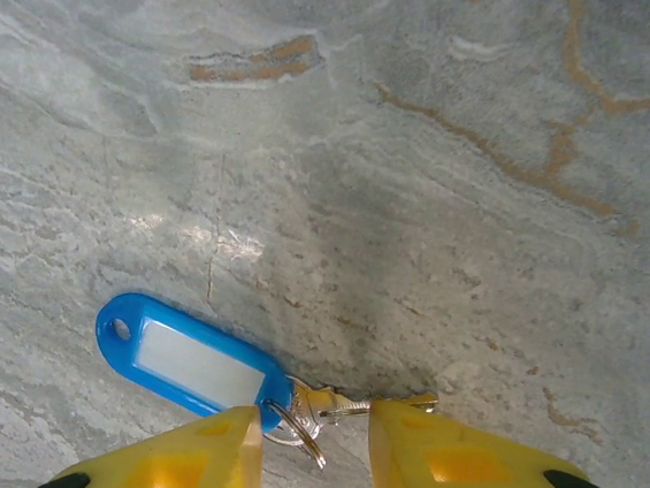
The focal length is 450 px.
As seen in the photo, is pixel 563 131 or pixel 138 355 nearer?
pixel 563 131

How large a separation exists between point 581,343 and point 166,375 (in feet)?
0.293

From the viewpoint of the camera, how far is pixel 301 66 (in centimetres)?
7.6

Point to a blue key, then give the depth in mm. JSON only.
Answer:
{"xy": [191, 360], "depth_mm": 103}

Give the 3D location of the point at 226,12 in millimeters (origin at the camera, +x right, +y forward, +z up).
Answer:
(-17, 76, 39)

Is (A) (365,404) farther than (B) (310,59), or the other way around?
(A) (365,404)

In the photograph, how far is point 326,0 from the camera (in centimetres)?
7.2

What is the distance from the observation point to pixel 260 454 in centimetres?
9.1

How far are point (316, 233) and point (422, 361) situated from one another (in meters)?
0.034

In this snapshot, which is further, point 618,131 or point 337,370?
point 337,370

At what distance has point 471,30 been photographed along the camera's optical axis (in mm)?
70

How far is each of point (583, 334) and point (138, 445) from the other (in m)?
0.080

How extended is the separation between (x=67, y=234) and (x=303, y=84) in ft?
0.208

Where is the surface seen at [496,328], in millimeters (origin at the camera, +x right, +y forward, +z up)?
(32, 85, -16)

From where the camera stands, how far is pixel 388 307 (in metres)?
0.088

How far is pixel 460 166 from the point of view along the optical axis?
0.077 metres

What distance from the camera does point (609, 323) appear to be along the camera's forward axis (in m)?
0.080

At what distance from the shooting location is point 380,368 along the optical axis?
9.3 centimetres
